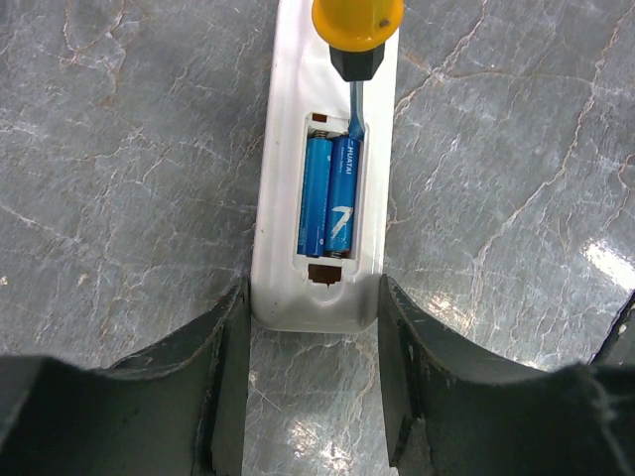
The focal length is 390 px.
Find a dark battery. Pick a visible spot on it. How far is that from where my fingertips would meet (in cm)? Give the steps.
Where the fingertips would meet: pixel (317, 289), depth ≈ 14.9 cm
Dark battery: pixel (318, 146), depth ≈ 14.0 cm
Ahead = object depth - fingertip depth = 14.0 - 14.9 = -0.9 cm
Right of the fingertips ≈ 0.1 cm
Down from the fingertips ≈ -5.3 cm
Distance = √(ahead² + right² + down²) = √((-0.9)² + 0.1² + (-5.3)²) = 5.4 cm
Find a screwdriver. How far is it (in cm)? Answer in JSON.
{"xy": [355, 27], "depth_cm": 7.9}
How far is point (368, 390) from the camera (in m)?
0.159
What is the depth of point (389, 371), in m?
0.113
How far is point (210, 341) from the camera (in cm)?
8.8
